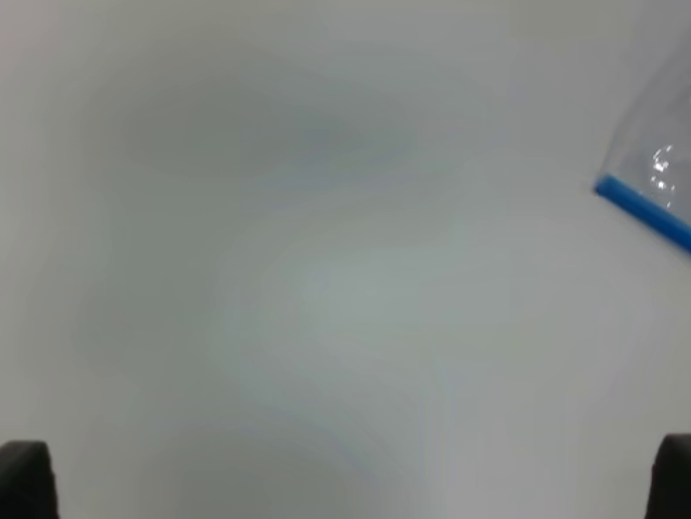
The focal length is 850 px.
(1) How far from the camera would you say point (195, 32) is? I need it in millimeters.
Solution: Roughly 428 millimeters.
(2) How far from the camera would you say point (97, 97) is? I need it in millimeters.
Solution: Roughly 410 millimeters.
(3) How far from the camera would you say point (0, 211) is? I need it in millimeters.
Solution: Roughly 382 millimeters.
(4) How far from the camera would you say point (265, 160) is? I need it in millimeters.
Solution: Roughly 402 millimeters.
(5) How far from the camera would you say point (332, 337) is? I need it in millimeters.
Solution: Roughly 367 millimeters.
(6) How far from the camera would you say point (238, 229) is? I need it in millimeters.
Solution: Roughly 386 millimeters.
